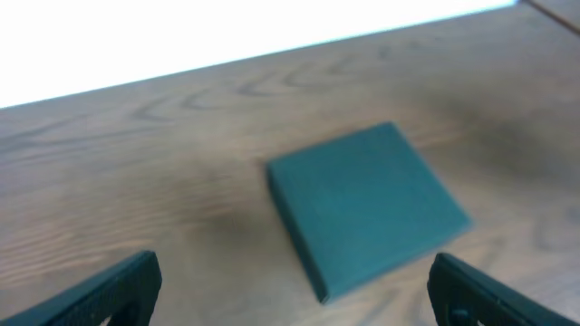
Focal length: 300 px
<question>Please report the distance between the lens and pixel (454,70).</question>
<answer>25.9 in</answer>
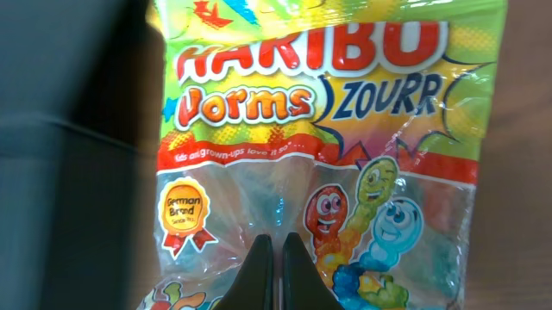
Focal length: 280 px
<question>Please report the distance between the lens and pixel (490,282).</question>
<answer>7.2 in</answer>
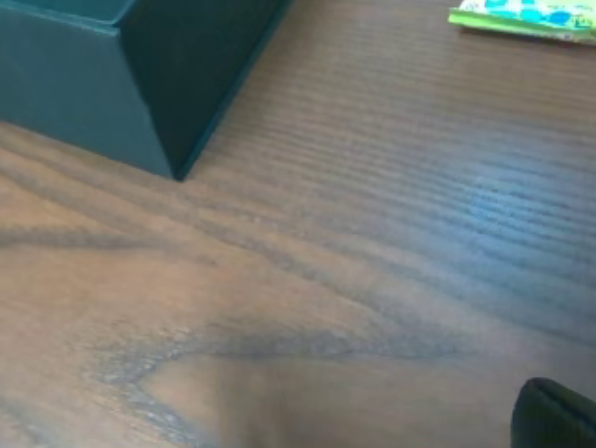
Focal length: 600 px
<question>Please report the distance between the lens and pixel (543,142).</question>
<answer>9.2 in</answer>
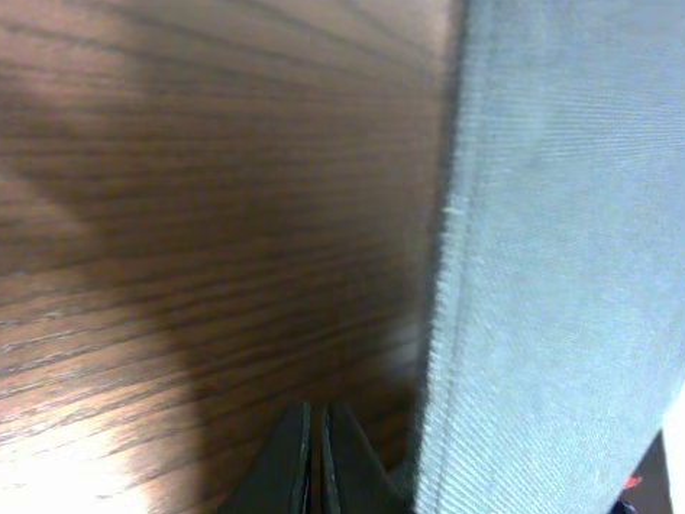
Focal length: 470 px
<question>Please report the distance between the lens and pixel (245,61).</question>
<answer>6.9 in</answer>
